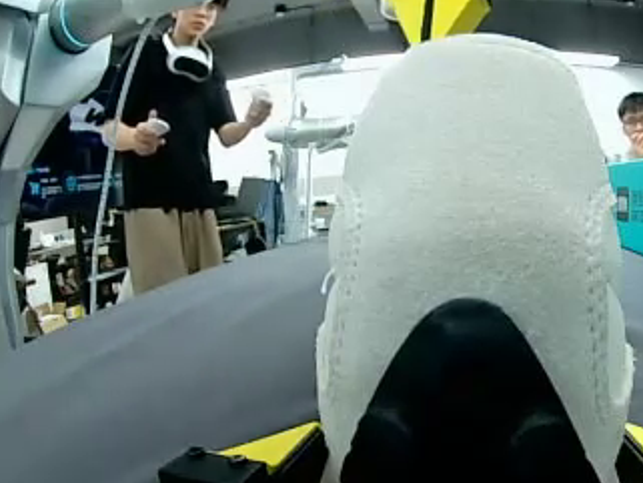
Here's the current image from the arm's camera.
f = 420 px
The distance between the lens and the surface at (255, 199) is 250.5 centimetres.
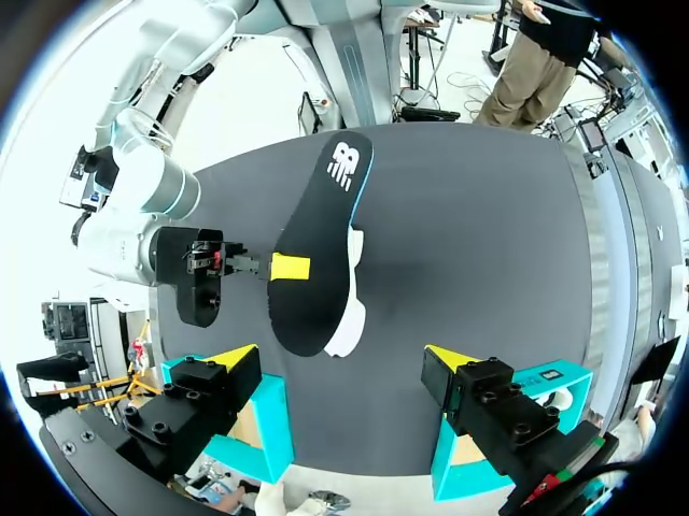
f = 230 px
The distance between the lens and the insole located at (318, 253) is 23.1 centimetres.
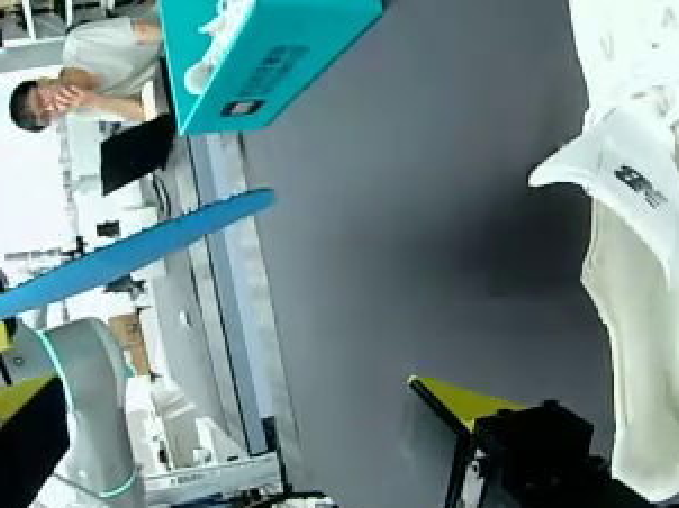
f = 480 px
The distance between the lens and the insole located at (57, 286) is 15.5 centimetres.
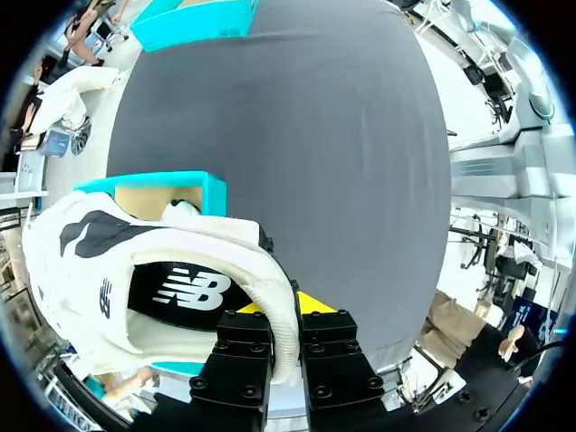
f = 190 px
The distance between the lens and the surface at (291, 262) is 38.6 centimetres.
